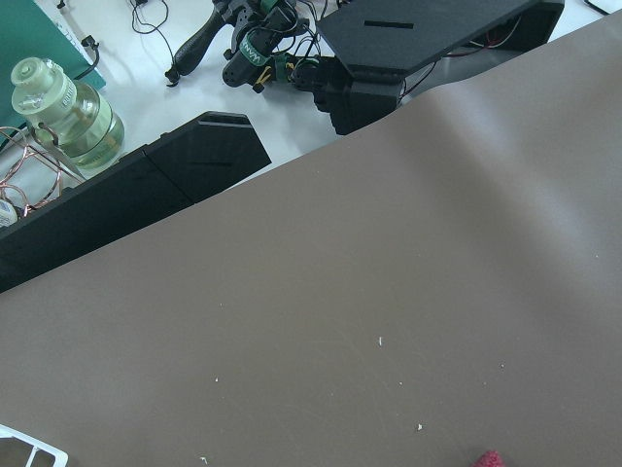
In camera coordinates, pixel x=73, y=342 has a depth of 43.5 cm.
The distance from the camera to pixel x=264, y=159 is 53.6 cm.
Comparing pixel x=260, y=264 and pixel x=327, y=428, the smaller distance from the camera belongs to pixel x=327, y=428.
